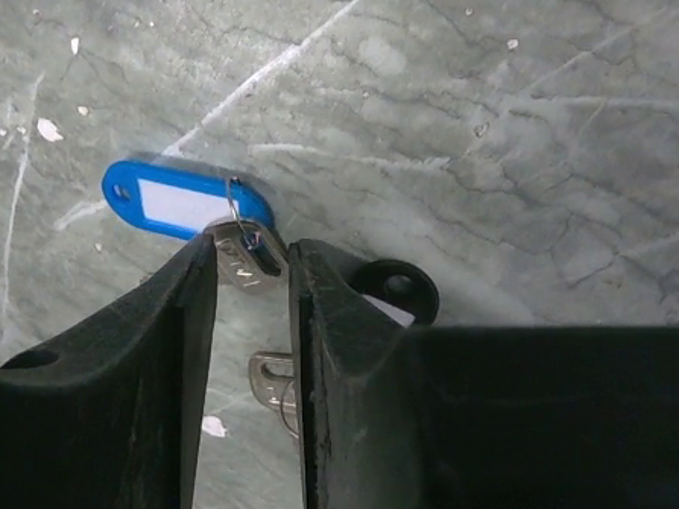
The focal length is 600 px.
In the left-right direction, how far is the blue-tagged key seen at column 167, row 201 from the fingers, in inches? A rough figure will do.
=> 1 inch left.
